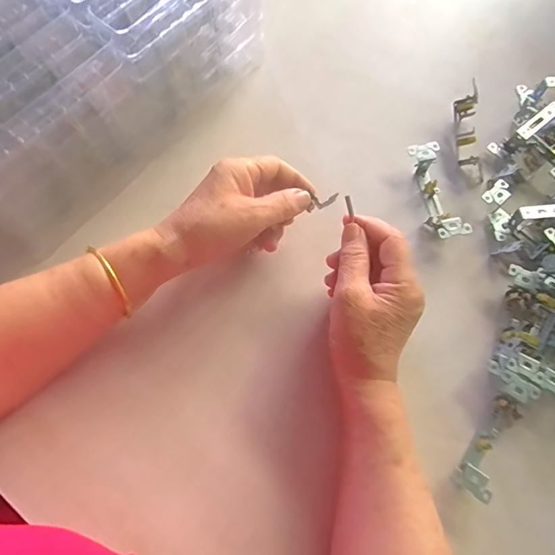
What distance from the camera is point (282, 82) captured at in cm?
50.9

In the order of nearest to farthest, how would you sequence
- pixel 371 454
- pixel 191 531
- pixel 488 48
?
pixel 371 454 < pixel 191 531 < pixel 488 48

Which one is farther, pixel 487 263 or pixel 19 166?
pixel 487 263

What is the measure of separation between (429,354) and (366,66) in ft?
1.147

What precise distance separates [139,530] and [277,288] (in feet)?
0.759

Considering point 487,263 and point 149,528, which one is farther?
point 487,263

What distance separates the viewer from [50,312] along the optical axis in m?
0.330

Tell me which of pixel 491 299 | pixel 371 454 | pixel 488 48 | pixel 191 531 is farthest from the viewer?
pixel 488 48

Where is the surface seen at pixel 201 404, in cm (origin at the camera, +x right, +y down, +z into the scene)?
(-6.7, 11.2, 38.9)

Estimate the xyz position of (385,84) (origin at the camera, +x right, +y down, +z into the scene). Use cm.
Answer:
(12.8, -22.9, 51.9)

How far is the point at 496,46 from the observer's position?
1.772 feet

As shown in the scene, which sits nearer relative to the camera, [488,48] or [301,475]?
[301,475]

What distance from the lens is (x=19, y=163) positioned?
35.8cm

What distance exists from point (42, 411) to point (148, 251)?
0.178 m

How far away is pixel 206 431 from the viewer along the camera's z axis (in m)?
0.380

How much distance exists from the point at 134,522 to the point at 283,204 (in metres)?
0.286

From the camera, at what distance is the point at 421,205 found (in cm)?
45.9

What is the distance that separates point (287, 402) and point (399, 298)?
0.439 feet

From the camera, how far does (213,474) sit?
1.213ft

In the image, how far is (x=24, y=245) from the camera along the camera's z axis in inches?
16.28

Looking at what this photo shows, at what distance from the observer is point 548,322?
0.394 meters

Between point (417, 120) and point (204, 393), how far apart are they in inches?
14.73

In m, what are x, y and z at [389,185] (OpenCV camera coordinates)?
(0.120, -0.098, 0.468)
